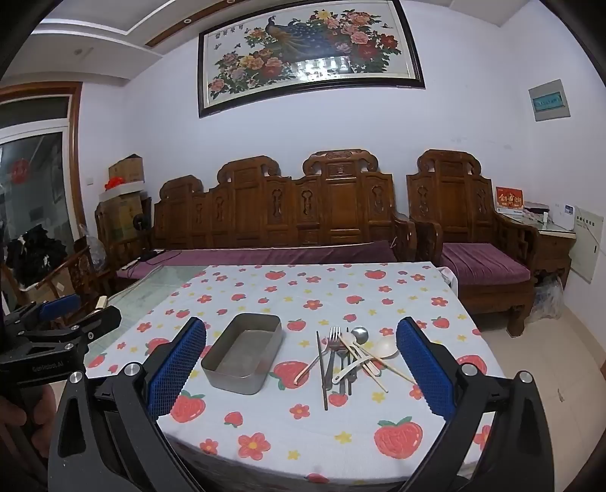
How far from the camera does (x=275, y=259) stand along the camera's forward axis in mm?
1397

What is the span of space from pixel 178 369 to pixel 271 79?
1924 mm

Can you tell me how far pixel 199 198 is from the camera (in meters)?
1.796

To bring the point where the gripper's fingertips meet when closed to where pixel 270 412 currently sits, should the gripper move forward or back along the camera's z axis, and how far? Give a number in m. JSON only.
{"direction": "forward", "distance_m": 0.213}

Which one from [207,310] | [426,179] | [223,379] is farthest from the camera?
[426,179]

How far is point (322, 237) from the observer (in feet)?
5.191

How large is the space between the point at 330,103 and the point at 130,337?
1.742 meters

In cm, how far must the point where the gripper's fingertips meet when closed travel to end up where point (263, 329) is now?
47.7

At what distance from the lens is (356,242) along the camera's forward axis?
1.531m

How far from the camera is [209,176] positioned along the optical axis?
1.775 m

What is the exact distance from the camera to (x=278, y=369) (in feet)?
1.462

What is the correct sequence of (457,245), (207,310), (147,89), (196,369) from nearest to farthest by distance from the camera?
1. (196,369)
2. (207,310)
3. (457,245)
4. (147,89)

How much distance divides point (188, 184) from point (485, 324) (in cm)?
239.1

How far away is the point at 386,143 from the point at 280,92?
2.841 feet

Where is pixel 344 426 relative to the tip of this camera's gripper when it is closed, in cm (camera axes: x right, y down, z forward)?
(6.9, 24.2, 17.1)

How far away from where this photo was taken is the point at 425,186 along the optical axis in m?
1.383

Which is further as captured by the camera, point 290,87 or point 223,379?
point 290,87

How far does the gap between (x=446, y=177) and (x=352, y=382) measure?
151.8 cm

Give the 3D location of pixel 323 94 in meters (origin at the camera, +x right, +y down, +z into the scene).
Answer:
(0.159, -1.155, 1.378)

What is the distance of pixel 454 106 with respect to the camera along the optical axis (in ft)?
3.826

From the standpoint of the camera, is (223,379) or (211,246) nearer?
(223,379)

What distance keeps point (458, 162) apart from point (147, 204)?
2.771 metres

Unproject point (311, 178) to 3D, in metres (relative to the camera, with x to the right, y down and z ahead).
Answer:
(0.070, -0.534, 1.570)

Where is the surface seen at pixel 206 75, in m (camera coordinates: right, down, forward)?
(-0.830, -1.572, 1.455)

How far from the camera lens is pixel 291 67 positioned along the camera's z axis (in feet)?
4.377

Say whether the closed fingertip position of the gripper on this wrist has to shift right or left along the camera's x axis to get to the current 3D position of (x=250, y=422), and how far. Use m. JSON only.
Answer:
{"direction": "left", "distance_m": 0.089}

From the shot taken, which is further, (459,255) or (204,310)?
(459,255)
